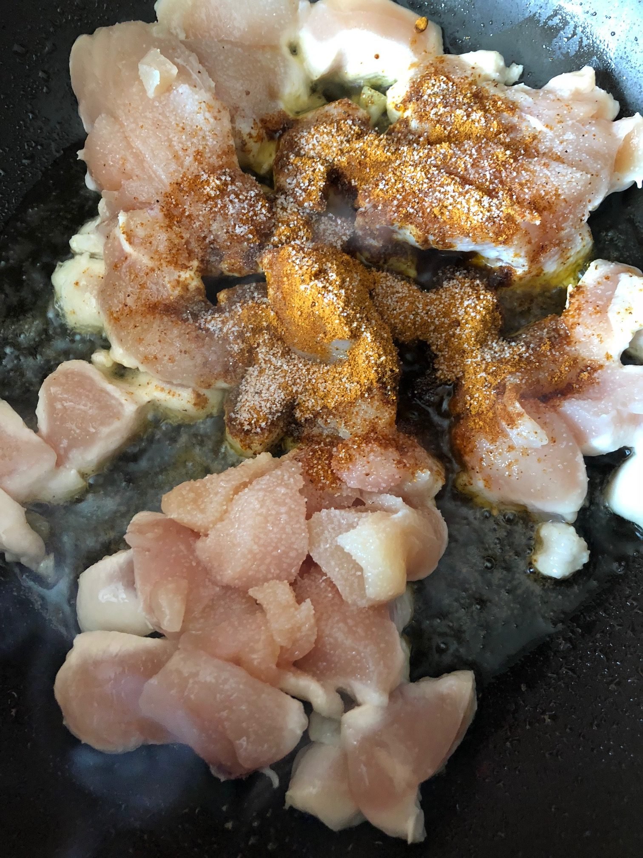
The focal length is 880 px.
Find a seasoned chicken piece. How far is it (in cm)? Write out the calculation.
Location: (223, 713)
Edge pixels: (149, 680), (293, 745)
Size in pixels = √((293 − 149)² + (745 − 680)²) = 158 px
Physical size ≈ 3.8 cm
Depth = focal length × physical size / size in pixels = 880 × 3.8 / 158 = 21.2 cm
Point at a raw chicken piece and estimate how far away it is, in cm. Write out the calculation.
Location: (141, 119)
Edge pixels: (105, 28), (174, 179)
Size in pixels = √((174 − 105)² + (179 − 28)²) = 166 px
Physical size ≈ 4.7 cm
Depth = focal length × physical size / size in pixels = 880 × 4.7 / 166 = 24.9 cm
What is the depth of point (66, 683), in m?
0.224
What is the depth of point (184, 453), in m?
0.258
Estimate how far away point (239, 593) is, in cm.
22.6
